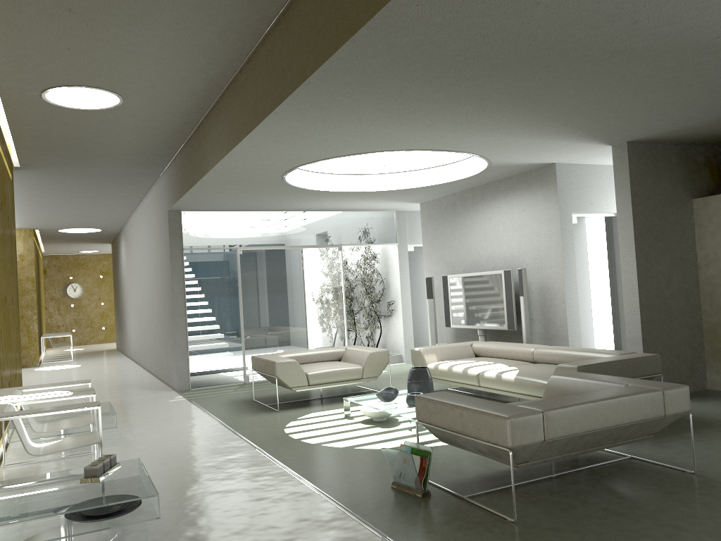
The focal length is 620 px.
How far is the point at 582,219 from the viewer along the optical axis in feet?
25.7

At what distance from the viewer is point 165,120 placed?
22.3 ft

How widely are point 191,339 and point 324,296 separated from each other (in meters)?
2.25

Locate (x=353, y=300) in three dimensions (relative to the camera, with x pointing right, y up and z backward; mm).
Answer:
(-141, -571, -11923)

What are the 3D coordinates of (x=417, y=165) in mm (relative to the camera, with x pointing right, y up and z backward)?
(785, 1430, -8541)

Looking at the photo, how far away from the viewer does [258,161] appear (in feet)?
21.0

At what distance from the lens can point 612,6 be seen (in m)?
3.24

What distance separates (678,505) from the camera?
11.5ft

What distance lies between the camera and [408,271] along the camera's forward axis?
36.4 ft

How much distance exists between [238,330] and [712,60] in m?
7.37

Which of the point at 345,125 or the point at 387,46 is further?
the point at 345,125

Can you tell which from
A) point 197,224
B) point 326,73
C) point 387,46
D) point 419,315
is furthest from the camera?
point 419,315

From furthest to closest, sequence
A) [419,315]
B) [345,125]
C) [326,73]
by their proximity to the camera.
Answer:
[419,315], [345,125], [326,73]

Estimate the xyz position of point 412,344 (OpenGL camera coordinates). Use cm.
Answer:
(93, -132, -1106)

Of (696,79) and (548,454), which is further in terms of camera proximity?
(696,79)

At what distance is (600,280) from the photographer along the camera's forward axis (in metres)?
7.91

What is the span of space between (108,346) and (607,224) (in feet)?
58.4

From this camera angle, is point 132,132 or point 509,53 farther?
point 132,132

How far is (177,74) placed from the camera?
17.9 ft

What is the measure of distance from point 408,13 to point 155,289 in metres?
8.76

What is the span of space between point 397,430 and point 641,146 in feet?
12.9

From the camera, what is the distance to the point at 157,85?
5706mm

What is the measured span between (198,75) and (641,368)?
4684 mm
